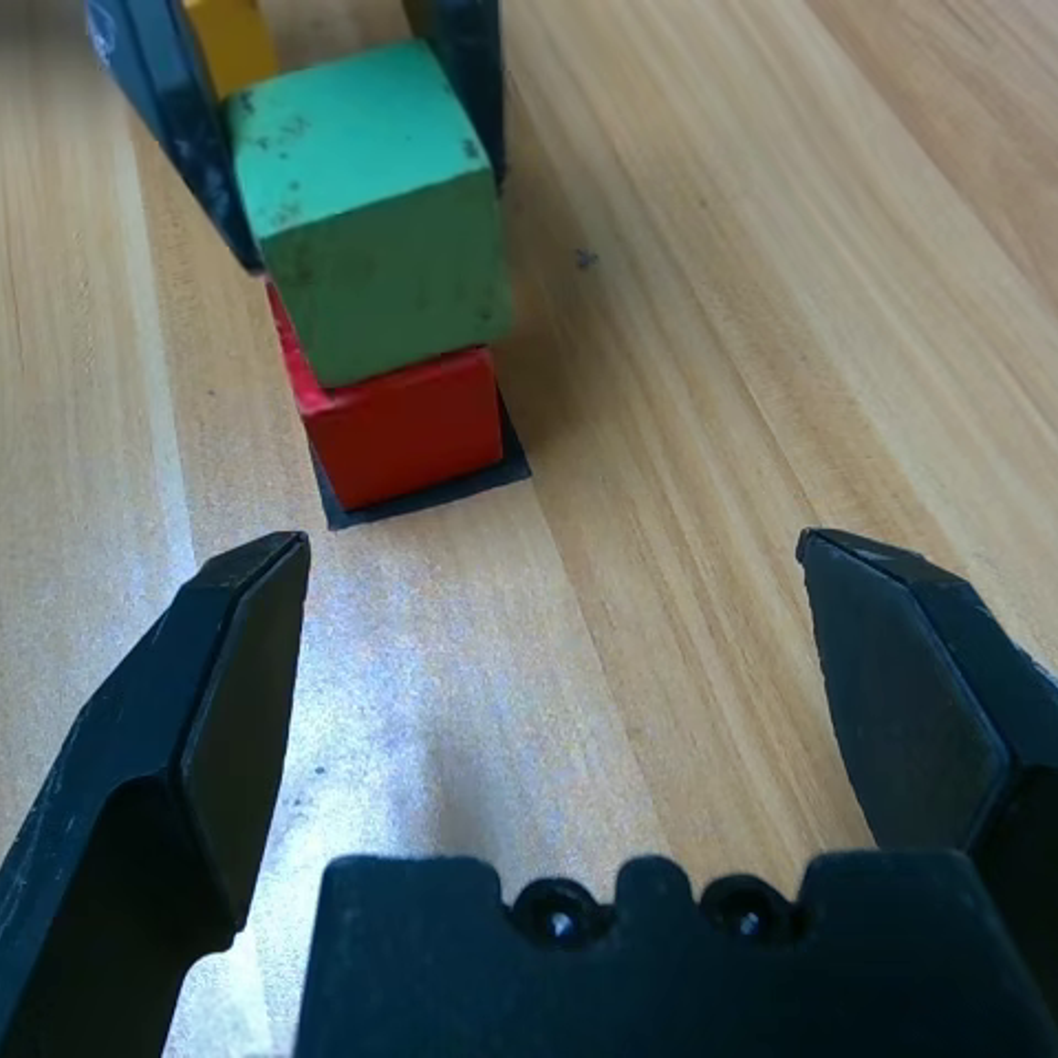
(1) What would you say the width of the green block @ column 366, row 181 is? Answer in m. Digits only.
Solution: 0.039
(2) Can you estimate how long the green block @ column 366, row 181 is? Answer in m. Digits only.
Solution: 0.055
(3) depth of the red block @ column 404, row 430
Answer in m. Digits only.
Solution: 0.183
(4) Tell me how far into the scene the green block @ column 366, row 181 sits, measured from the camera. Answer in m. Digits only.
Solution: 0.141
